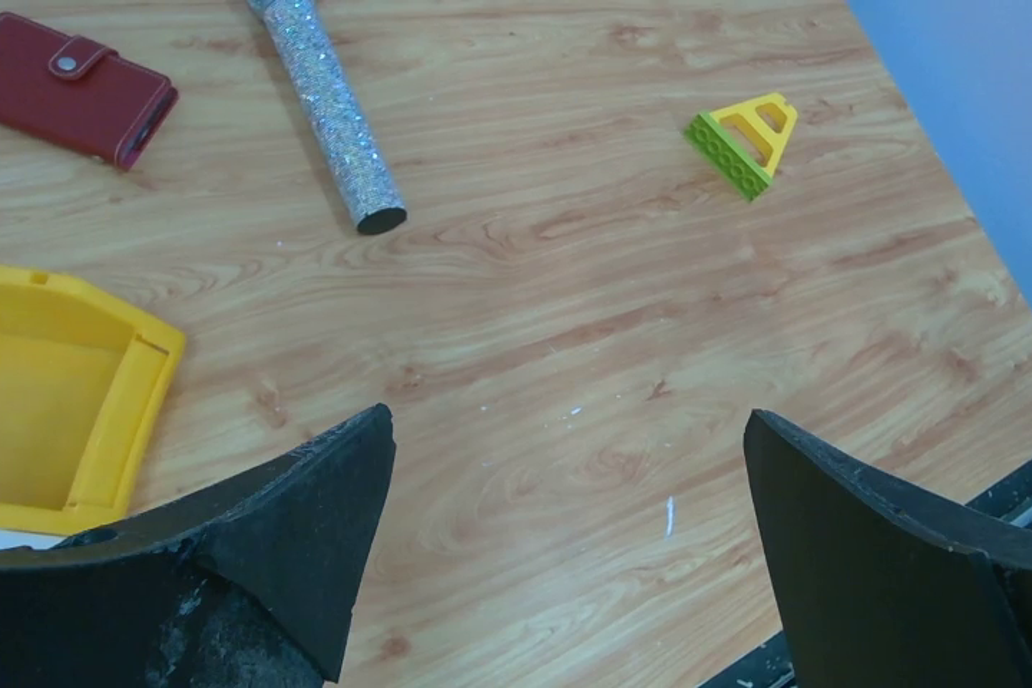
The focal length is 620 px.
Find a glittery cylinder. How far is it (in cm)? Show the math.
Pixel: (374, 189)
Edge pixels: (310, 119), (356, 97)
Size in the image = √((356 − 310)² + (119 − 97)²) = 51 px
Physical size ≈ 3.6 cm
Depth = focal length × physical size ÷ size in the image = 620 × 3.6 ÷ 51 = 43.8 cm
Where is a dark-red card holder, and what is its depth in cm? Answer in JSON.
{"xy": [46, 79], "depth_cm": 39.6}
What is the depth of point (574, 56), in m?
0.592
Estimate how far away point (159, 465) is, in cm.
36.2
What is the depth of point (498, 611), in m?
0.400
